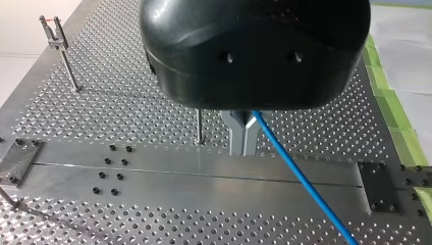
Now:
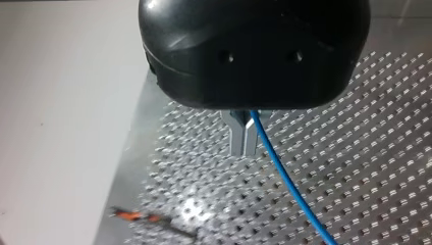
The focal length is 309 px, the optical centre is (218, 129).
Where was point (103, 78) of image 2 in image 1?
out of view
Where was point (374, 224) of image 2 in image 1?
out of view
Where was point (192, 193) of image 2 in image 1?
out of view
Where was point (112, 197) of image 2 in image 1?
out of view
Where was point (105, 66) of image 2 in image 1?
out of view
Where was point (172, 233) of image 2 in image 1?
out of view
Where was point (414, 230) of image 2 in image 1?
out of view
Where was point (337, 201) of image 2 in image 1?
out of view
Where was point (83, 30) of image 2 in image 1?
out of view
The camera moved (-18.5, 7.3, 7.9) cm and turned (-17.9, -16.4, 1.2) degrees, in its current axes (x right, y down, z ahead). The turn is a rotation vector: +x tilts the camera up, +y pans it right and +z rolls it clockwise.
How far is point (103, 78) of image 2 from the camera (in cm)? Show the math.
Same point in image 1: out of view, so can't triangulate
Depth by eye ≈ 54.4 cm
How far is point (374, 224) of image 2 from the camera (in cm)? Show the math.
Same point in image 1: out of view, so can't triangulate
Depth by eye ≈ 35.2 cm
